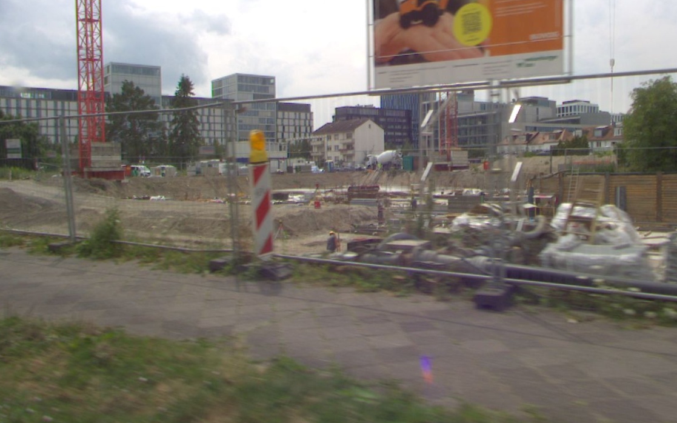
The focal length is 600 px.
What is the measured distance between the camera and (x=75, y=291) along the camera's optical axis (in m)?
6.53

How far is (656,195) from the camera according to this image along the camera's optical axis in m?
35.0

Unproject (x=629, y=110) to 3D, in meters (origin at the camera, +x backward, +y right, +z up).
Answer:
(-36.70, 18.77, 6.21)

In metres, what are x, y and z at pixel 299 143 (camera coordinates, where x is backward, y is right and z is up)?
(-6.69, -0.43, 0.74)

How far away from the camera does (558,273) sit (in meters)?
5.33

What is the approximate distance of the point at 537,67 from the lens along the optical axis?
302 inches

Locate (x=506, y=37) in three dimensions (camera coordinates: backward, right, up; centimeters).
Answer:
(-788, 231, 230)

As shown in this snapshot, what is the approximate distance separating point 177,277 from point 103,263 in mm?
1693

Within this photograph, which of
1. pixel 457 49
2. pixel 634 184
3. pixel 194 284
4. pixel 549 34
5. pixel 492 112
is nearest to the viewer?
pixel 492 112

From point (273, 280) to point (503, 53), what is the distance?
426cm

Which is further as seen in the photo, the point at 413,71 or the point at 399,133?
the point at 413,71

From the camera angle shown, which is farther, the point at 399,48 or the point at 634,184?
the point at 634,184

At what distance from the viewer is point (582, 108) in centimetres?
474

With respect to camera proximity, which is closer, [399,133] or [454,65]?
[399,133]

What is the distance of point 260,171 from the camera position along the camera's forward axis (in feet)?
23.0

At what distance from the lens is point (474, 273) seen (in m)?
5.77

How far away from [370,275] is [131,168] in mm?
79056

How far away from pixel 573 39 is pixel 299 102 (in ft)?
12.1

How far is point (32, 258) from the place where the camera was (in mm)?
8986

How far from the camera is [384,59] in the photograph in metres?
8.97

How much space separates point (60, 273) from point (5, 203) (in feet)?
164

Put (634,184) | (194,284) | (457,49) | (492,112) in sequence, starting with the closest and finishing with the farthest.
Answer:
(492,112)
(194,284)
(457,49)
(634,184)

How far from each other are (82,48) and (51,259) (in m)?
71.9
